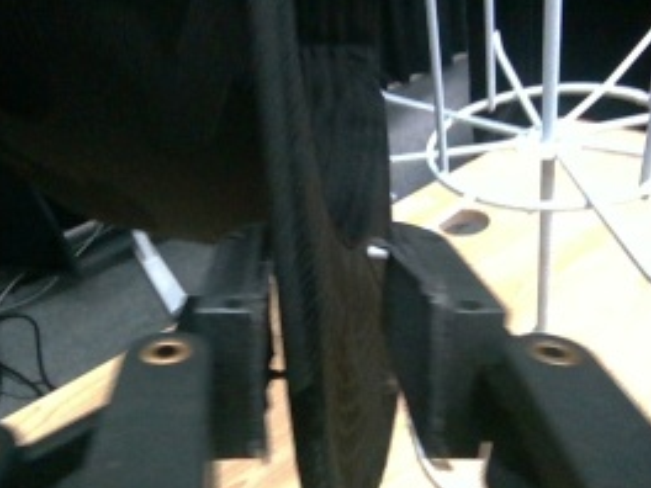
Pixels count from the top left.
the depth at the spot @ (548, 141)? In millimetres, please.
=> The camera is separated from the spot @ (548, 141) by 229 millimetres.
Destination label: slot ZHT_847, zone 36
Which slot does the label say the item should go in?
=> The label says it should go in slot ZHT_847.
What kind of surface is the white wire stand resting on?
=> A light wooden tabletop.
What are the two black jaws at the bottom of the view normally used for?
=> They are normally used for gripping and holding objects.
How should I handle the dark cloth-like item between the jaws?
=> Hold it gently but firmly, and lift it slowly so it doesn't snag on anything nearby.
